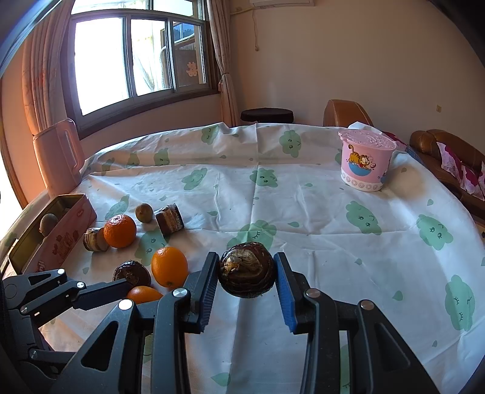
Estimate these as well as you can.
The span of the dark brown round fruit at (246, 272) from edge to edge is 1.4 inches.
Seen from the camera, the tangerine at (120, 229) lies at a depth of 7.3 inches.
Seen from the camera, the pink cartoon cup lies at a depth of 8.8 inches.
